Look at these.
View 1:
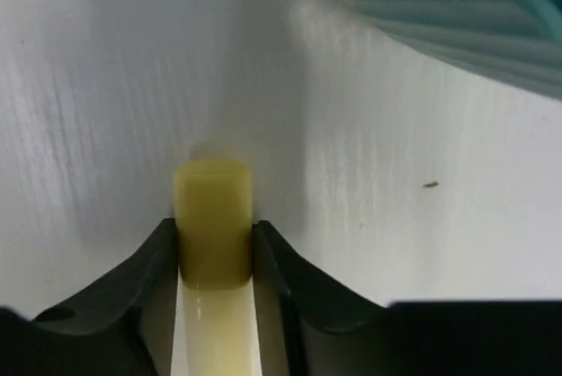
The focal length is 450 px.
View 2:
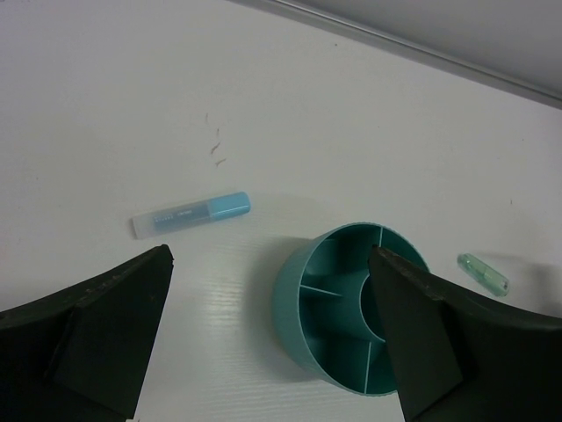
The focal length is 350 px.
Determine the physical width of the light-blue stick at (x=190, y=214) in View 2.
2.2 centimetres
